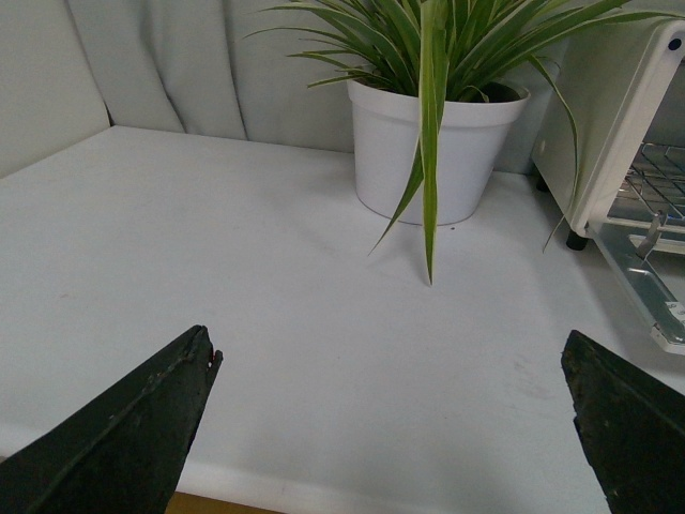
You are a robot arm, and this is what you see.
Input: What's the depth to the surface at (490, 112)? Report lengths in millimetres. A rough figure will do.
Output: 362 mm.
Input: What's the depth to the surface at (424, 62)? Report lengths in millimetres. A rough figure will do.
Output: 313 mm.
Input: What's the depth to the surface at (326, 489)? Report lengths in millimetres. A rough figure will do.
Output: 215 mm.
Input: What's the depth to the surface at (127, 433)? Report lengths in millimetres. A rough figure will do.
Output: 67 mm.
